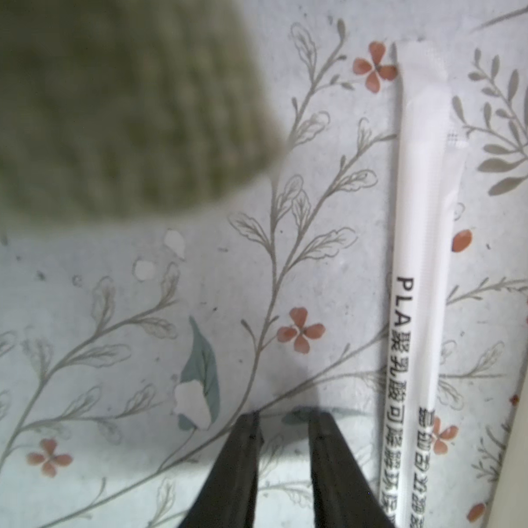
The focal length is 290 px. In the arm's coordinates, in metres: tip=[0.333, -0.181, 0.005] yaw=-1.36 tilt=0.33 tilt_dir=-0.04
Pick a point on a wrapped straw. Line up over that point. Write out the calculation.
Wrapped straw: pixel (416, 255)
Spot straight below the gripper: (292, 428)
Gap right in the picture ≈ 0.038 m
Gap up in the picture ≈ 0.052 m
Picture right, in the arm's axes = (cos(yaw), sin(yaw)) = (cos(-1.36), sin(-1.36)) = (0.209, -0.978)
Picture up, in the arm's axes = (-sin(yaw), cos(yaw)) = (0.978, 0.209)
Move = gap right × picture right + gap up × picture up = 0.038 × (0.209, -0.978) + 0.052 × (0.978, 0.209) = (0.059, -0.026) m
New position = tip + move = (0.333, -0.181) + (0.059, -0.026) = (0.392, -0.207) m
Length of the move = √(0.059² + (-0.026)²) = 0.064 m
Lined up before the move (within 0.02 m)? 0.064 ≥ 0.02, so no
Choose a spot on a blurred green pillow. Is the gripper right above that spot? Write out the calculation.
Blurred green pillow: pixel (72, 104)
Spot straight below the gripper: (292, 428)
Gap right in the picture ≈ -0.054 m
Gap up in the picture ≈ 0.089 m
Picture right, in the arm's axes = (cos(yaw), sin(yaw)) = (cos(-1.36), sin(-1.36)) = (0.209, -0.978)
Picture up, in the arm's axes = (-sin(yaw), cos(yaw)) = (0.978, 0.209)
Move = gap right × picture right + gap up × picture up = -0.054 × (0.209, -0.978) + 0.089 × (0.978, 0.209) = (0.076, 0.071) m
New position = tip + move = (0.333, -0.181) + (0.076, 0.071) = (0.409, -0.110) m
Length of the move = √(0.076² + 0.071²) = 0.104 m
Lined up (within 0.02 m)? 0.104 ≥ 0.02, so no
